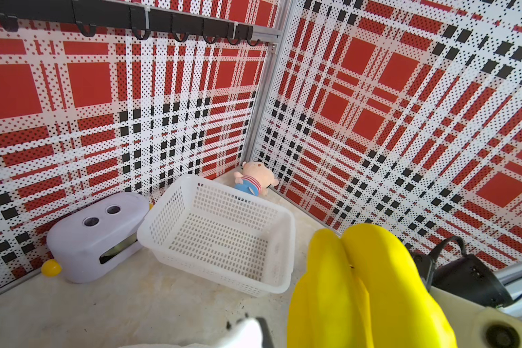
Q1. Across the image, toward the white perforated plastic basket at <213, 231>, which way does the yellow ball at <52, 269> need to go? Left or right?
A1. right

Q2. In terms of width, is the white perforated plastic basket at <213, 231> larger than 10cm? Answer yes or no.
A2. Yes

Q3. Imagine the robot picked up the yellow ball at <52, 269> and placed it at the white perforated plastic basket at <213, 231>. Would it have moved the object closer to the camera or farther from the camera?
A3. farther

